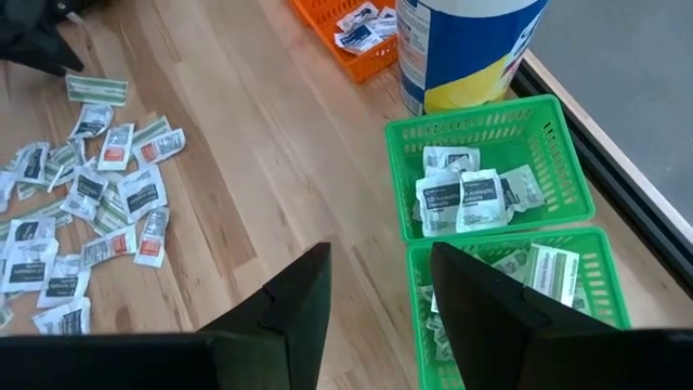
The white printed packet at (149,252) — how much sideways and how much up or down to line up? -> Adjust 22.8 centimetres left and 13.4 centimetres down.
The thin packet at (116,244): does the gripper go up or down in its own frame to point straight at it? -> The gripper should go down.
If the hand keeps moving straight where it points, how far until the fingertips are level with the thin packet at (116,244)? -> Around 23.8 centimetres forward.
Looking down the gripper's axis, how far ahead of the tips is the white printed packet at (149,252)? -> 22.9 centimetres from the fingertips.
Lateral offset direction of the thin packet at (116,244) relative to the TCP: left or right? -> Easy: left.
